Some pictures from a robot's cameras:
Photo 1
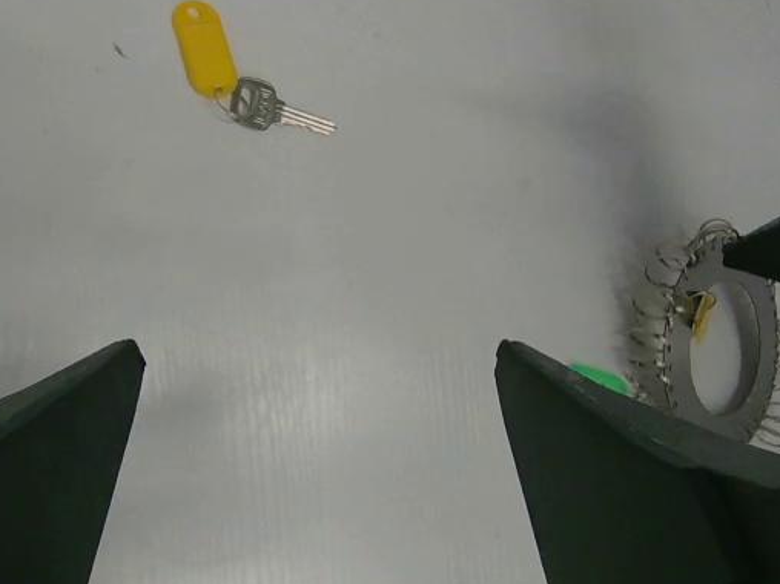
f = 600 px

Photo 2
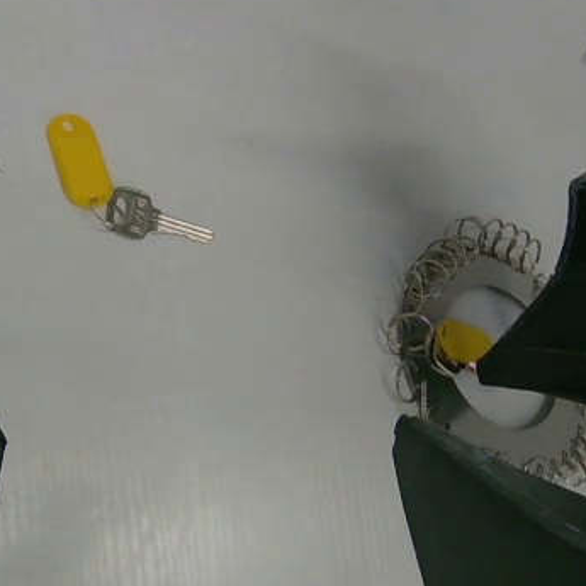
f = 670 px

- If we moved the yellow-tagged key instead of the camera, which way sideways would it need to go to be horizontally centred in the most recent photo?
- Right
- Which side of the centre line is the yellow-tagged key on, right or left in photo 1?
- Left
